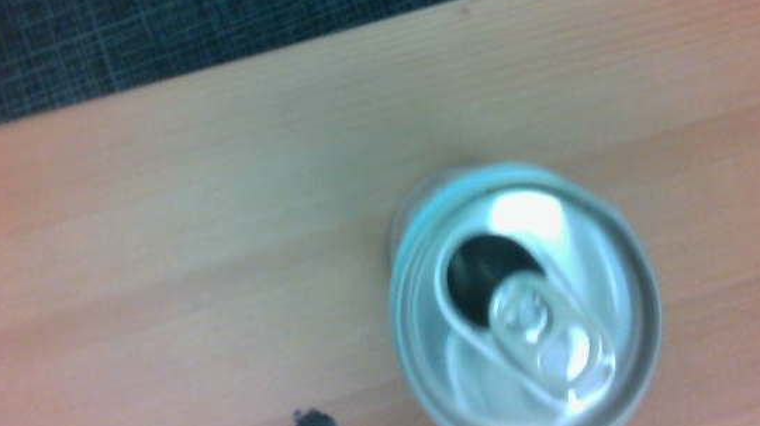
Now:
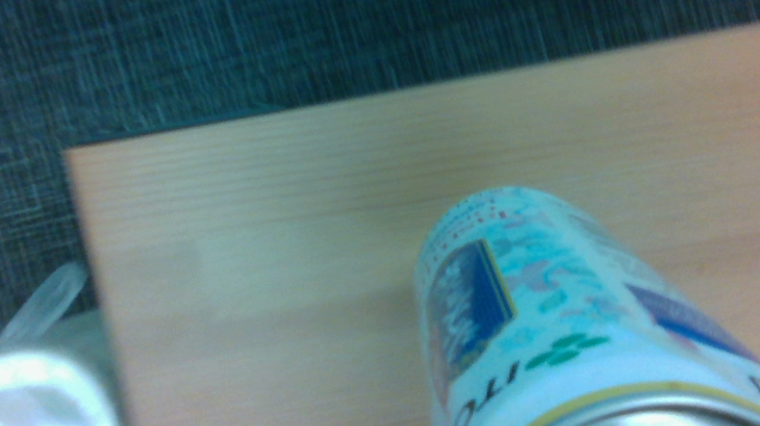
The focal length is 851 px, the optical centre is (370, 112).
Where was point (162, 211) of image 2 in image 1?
out of view
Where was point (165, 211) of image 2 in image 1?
out of view
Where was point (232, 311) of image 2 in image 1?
out of view
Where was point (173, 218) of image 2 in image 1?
out of view
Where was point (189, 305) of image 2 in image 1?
out of view
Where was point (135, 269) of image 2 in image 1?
out of view
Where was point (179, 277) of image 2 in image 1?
out of view
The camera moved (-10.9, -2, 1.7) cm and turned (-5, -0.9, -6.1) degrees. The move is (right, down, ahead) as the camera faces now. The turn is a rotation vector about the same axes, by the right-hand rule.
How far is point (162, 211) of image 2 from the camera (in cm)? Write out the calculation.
Same point in image 1: out of view, so can't triangulate
Estimated depth: about 29.7 cm
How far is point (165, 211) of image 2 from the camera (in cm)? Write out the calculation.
Same point in image 1: out of view, so can't triangulate
Estimated depth: about 29.7 cm
